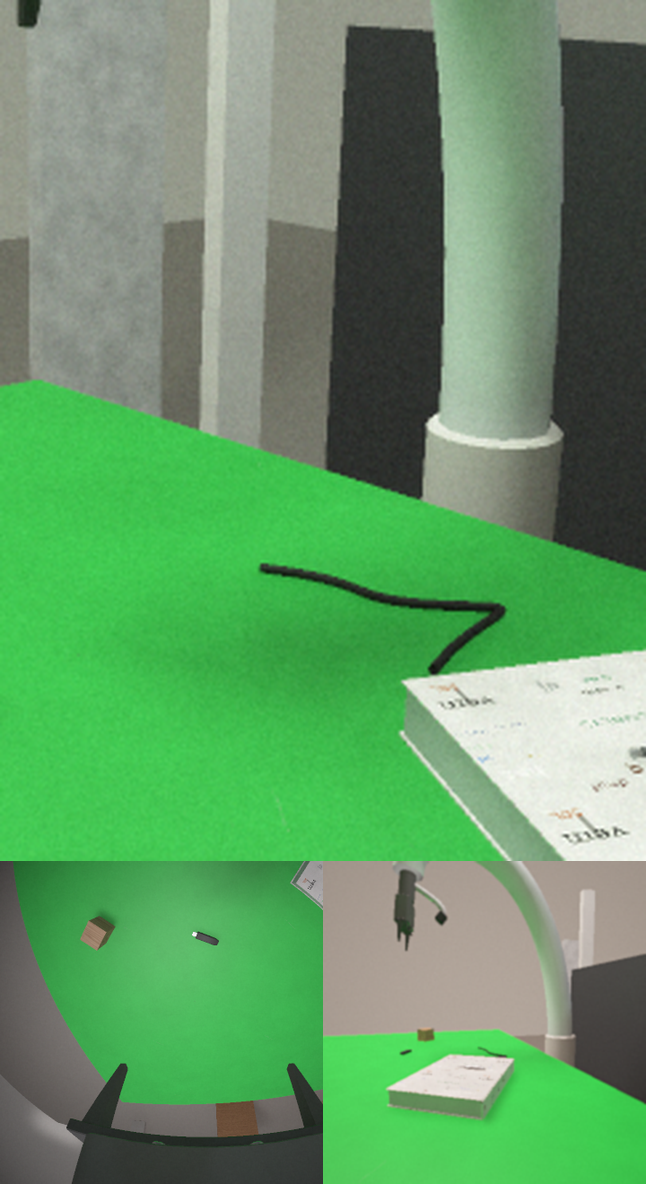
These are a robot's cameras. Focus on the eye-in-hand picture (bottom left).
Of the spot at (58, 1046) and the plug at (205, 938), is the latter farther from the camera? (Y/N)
N
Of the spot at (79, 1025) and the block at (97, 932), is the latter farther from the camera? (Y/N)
N
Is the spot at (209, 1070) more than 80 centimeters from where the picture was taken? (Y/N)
N
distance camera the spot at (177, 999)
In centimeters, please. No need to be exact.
40 centimeters
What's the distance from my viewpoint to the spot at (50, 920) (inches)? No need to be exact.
12 inches
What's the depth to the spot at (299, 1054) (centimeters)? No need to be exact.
45 centimeters
